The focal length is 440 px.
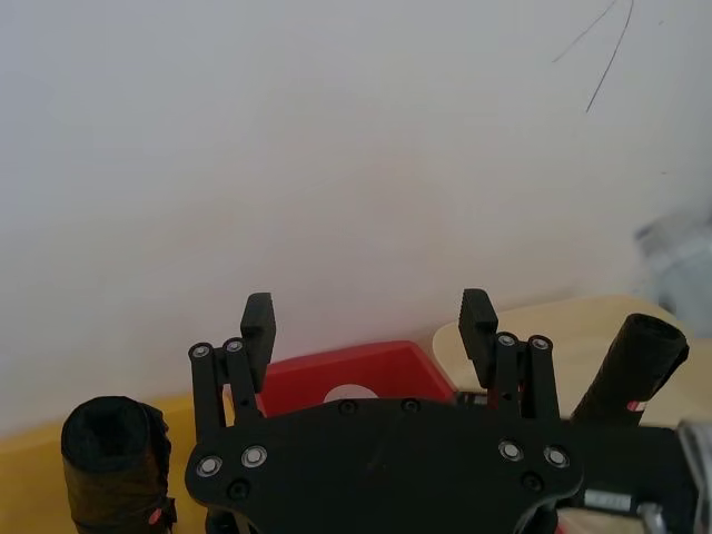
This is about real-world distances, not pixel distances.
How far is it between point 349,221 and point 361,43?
0.134 metres

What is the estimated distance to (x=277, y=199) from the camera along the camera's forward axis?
1.056 feet

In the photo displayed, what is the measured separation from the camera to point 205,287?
321 millimetres

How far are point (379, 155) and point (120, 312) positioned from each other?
8.78 inches

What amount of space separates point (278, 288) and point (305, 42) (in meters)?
0.182

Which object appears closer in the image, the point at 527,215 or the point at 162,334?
the point at 162,334

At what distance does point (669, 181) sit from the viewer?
0.632 m

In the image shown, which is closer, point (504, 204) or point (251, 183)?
point (251, 183)

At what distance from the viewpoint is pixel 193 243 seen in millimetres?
301

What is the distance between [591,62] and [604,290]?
391 mm

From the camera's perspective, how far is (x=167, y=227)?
286 millimetres

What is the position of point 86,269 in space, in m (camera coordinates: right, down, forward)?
(-0.167, 0.001, 0.270)

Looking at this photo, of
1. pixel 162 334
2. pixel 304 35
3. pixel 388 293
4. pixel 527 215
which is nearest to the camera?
pixel 304 35

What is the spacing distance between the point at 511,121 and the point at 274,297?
0.276 m

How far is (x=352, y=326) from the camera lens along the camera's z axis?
42.7 cm

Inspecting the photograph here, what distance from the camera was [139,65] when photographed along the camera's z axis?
23.8cm

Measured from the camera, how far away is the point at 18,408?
0.288 meters

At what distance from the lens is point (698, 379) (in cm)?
57.2

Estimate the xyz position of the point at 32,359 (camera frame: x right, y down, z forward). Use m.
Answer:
(-0.206, 0.058, 0.277)

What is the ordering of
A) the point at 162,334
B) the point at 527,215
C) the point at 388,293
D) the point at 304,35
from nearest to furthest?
the point at 304,35 < the point at 162,334 < the point at 388,293 < the point at 527,215

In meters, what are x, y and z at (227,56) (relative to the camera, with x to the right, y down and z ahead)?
(-0.076, -0.127, 0.260)

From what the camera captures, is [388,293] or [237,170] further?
[388,293]

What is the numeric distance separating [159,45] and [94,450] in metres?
0.216
